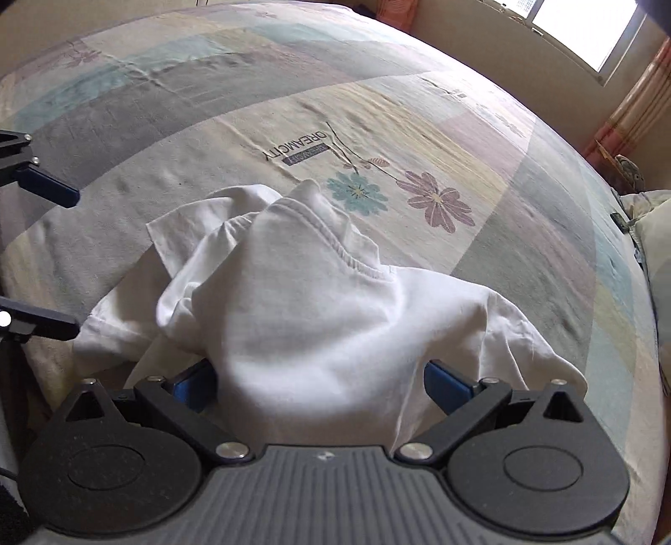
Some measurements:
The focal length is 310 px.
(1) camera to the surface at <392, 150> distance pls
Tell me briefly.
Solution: The range from the camera to the surface at <392, 150> is 407 mm.
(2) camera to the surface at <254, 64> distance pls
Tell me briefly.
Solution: The range from the camera to the surface at <254, 64> is 466 mm.
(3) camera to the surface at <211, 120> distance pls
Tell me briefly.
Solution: The range from the camera to the surface at <211, 120> is 344 mm.
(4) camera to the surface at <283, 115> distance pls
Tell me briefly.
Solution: The range from the camera to the surface at <283, 115> is 382 mm.
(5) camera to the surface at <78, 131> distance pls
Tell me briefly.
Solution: The range from the camera to the surface at <78, 131> is 291 mm.
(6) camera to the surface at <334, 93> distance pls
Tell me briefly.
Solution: The range from the camera to the surface at <334, 93> is 455 mm.
